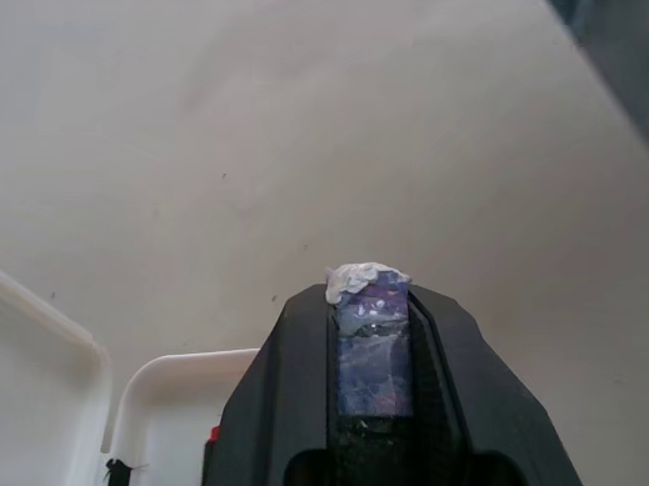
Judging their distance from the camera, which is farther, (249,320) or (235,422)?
(249,320)

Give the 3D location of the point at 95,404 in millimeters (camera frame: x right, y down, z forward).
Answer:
(-84, 60, 179)

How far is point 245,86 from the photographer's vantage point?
284 mm

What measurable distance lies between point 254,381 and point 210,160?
7.95 inches

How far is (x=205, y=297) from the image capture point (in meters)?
0.20

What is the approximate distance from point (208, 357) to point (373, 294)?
115 millimetres

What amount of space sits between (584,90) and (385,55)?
0.10 m

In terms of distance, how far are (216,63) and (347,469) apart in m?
0.28

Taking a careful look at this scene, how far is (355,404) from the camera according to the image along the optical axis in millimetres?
71

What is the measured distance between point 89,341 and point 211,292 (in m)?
0.05

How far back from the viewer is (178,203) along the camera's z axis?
9.39 inches

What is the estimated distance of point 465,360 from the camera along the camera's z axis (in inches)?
2.60

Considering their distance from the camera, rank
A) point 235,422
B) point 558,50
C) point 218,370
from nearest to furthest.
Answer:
point 235,422 < point 218,370 < point 558,50

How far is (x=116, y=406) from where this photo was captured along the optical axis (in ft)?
0.58

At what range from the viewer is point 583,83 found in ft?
0.76

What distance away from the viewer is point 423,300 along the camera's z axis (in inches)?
3.25

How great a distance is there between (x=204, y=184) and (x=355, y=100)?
3.46 inches

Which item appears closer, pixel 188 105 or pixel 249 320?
pixel 249 320

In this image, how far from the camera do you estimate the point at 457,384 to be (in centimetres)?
6.2

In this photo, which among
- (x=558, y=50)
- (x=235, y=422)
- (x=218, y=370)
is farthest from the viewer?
(x=558, y=50)

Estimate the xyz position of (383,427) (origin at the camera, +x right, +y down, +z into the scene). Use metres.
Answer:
(0.008, 0.027, 0.069)

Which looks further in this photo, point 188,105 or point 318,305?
point 188,105

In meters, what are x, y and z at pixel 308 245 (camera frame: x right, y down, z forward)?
(-0.007, 0.001, 0.206)
